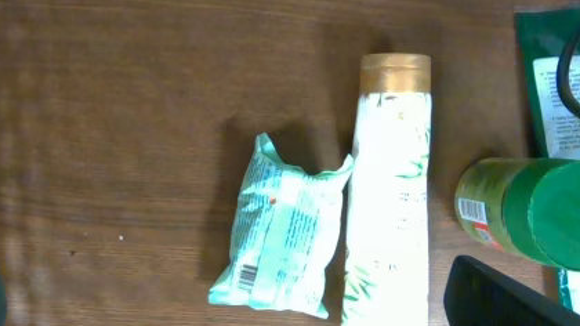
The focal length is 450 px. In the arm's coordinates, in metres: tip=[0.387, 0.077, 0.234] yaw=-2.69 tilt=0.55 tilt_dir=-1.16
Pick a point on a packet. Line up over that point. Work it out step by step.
Packet: pixel (286, 227)
Spot straight below the gripper: (217, 201)
Gap right in the picture ≈ 0.047 m
Gap up in the picture ≈ -0.015 m
Picture right, in the arm's axes = (cos(yaw), sin(yaw)) = (cos(-2.69), sin(-2.69)) = (-0.900, -0.436)
Picture up, in the arm's axes = (-sin(yaw), cos(yaw)) = (0.436, -0.900)
Move = gap right × picture right + gap up × picture up = 0.047 × (-0.900, -0.436) + (-0.015) × (0.436, -0.900) = (-0.049, -0.007) m
Goal = tip + move = (0.387, 0.077) + (-0.049, -0.007) = (0.338, 0.070) m
Length of the move = √((-0.049)² + (-0.007)²) = 0.049 m
Lined up already (within 0.02 m)? 0.049 ≥ 0.02, so no
